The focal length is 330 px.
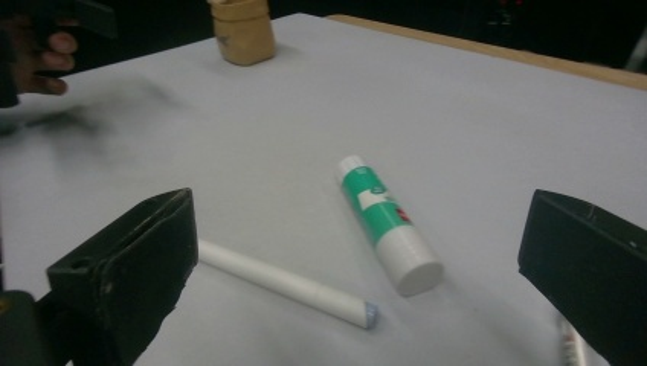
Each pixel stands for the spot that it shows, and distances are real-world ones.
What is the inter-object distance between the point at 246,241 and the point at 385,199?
0.09 meters

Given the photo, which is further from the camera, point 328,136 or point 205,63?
point 205,63

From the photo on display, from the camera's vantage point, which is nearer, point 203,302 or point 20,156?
point 203,302

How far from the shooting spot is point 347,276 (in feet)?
0.60

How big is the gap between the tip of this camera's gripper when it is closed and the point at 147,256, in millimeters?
66

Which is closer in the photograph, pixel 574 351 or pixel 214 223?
pixel 574 351

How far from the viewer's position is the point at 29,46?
0.32 m

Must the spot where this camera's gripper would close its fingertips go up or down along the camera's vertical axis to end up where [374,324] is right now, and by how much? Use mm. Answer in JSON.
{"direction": "down", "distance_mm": 62}

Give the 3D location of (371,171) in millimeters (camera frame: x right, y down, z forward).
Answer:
(31, -7, 214)

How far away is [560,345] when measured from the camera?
0.478 ft

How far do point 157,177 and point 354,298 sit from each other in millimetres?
192

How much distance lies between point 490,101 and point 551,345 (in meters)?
0.24

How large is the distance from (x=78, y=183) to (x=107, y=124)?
0.337ft

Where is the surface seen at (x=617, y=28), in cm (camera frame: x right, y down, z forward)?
(118.4, -62.2, 133.0)

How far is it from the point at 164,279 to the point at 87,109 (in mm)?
403

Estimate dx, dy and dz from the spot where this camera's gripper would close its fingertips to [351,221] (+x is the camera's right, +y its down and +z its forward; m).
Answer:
(0.010, 0.019, 0.101)

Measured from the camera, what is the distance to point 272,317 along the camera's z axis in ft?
0.55

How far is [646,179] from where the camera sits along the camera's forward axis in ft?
0.73

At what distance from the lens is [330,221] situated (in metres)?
0.21

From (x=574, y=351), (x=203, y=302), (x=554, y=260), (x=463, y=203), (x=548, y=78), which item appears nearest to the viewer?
(x=554, y=260)

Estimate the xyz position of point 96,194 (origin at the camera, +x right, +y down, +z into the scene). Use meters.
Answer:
(-0.175, 0.009, 0.255)

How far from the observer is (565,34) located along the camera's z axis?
5.001ft

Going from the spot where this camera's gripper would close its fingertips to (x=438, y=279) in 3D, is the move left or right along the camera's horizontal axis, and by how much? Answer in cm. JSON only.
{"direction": "right", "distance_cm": 5.0}

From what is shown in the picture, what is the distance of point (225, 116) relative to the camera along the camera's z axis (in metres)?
0.34

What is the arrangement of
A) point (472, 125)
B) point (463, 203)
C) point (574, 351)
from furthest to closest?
point (472, 125), point (463, 203), point (574, 351)

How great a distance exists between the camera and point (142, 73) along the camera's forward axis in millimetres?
453

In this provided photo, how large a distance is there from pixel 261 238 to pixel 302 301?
5.7cm
